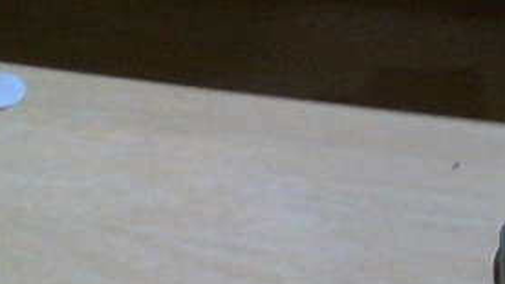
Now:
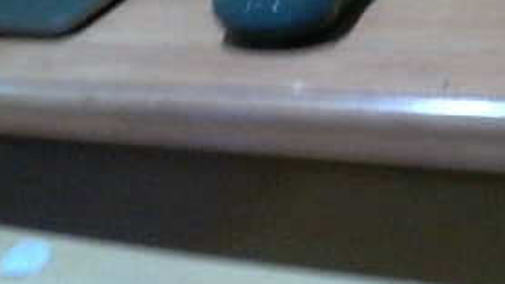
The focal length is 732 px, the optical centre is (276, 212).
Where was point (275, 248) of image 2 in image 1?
[303, 81]
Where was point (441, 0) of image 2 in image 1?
out of view
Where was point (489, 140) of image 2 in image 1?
out of view
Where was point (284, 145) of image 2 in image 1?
out of view
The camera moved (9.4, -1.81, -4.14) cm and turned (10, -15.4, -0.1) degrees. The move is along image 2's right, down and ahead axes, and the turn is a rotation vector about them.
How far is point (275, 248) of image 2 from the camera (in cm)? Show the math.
Match in image 1: (303, 81)
Lens distortion: small
With the camera's turn undone = (303, 81) rotated by (-10, 15.4, 0.1) degrees = (505, 208)
Shift in x = 505 - 275 = 230 px
Pixels from centre = 505 - 276 = 229 px
Depth = (focal length * move right - pixels from centre * move ahead) / shift = (732 * 9.4 - 229 * (-4.14)) / 230 = (6880.8 - (-948.06)) / 230 = 7828.86 / 230 = 34.0 cm
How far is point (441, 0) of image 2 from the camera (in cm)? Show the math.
Match in image 1: out of view, so can't triangulate
Depth by eye: about 33.7 cm
